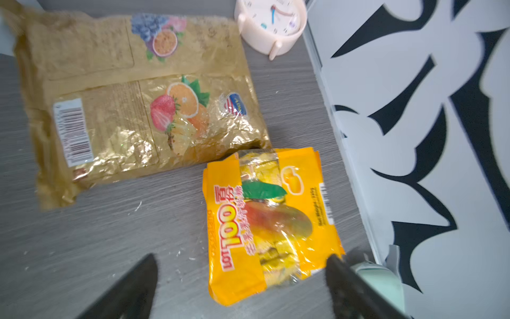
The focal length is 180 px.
left/right + up/down from the gripper's centerline to the olive-gold packet at (132, 96)
(Unit: millimetres) A rough figure will do. Answer: 113 mm to the left; 60 mm up.
How far must I translate sideways so my jaws align with the yellow-orange mango packet at (270, 221) (millimetres)? A rough figure will do. Answer: 32 mm to the right.
